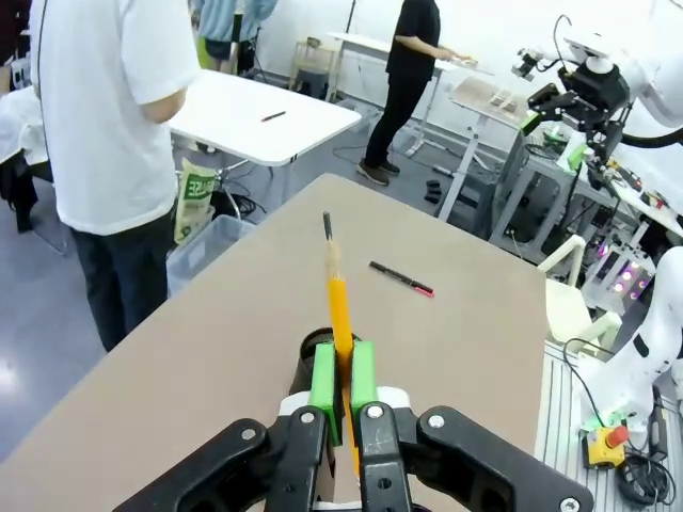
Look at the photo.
front-most of the spot at pixel <653, 322>, the pencil at <338, 305>	The pencil at <338, 305>.
the spot at pixel <585, 18> distance to camera	2.59 metres.
the pencil at <338, 305> / the spot at pixel <635, 318> distance	3.34 metres.
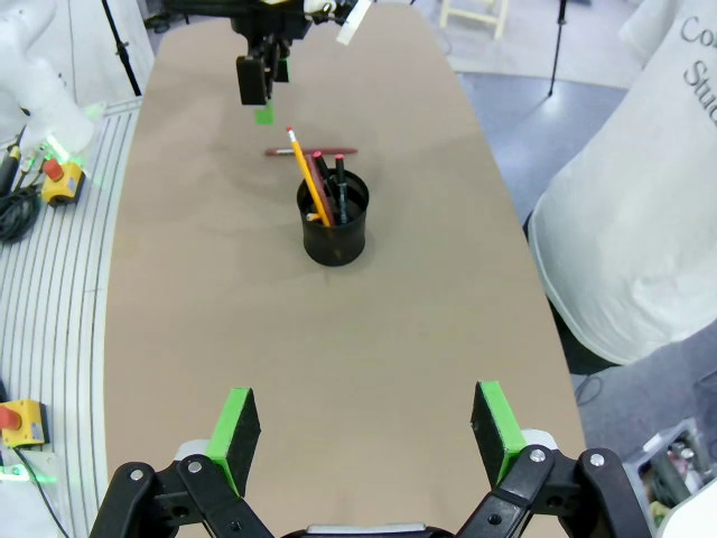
front-most of the spot at pixel <616, 332>, the spot at pixel <267, 54>	The spot at pixel <267, 54>.
the spot at pixel <662, 135> distance to camera	0.35 metres.
the spot at pixel <142, 214> / the red button box at <22, 420> distance	0.41 metres.
